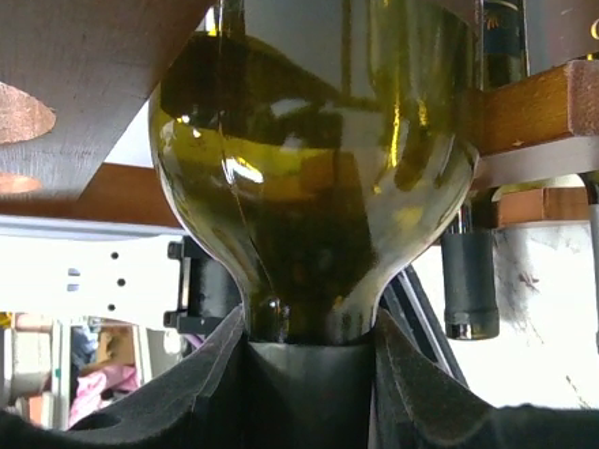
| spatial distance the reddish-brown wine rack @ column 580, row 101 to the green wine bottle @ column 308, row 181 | 6.2 centimetres |
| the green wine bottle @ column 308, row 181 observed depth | 9.4 centimetres |
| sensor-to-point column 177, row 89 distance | 10.0 centimetres |
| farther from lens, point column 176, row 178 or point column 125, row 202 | point column 125, row 202 |
